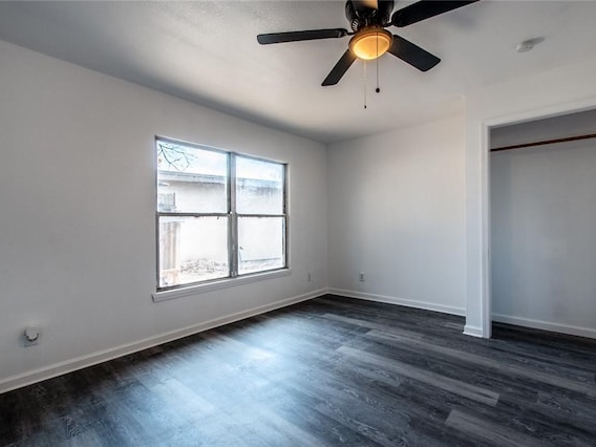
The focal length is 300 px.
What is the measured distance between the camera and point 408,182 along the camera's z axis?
14.4 ft

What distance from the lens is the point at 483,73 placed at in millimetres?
2821

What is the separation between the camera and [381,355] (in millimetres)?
2783

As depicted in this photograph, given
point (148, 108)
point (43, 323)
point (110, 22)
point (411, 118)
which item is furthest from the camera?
point (411, 118)

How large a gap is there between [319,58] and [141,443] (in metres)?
3.02

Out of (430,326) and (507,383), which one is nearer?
(507,383)

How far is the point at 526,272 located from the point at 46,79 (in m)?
5.29

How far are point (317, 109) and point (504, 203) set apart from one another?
104 inches

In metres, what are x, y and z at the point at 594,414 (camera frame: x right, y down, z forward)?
(1.91, 1.24, 1.84)

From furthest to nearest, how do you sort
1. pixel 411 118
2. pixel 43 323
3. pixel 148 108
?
pixel 411 118 → pixel 148 108 → pixel 43 323

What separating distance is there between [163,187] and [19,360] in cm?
189

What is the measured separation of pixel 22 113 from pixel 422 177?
442 centimetres

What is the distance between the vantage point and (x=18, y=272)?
8.00 feet

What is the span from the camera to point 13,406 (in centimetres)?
216

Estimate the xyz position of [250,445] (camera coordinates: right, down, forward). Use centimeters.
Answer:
(-27, 127, 170)

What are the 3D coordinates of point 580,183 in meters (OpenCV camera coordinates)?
(3.11, -0.44, 3.13)

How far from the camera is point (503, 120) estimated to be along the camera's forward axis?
3032 mm

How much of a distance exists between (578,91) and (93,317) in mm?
4938

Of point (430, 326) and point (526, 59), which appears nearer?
point (526, 59)

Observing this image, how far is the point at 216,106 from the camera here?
11.9ft

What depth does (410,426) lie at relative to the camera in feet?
5.90

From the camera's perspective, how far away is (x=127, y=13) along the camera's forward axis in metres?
2.06

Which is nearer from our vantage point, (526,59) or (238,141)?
(526,59)
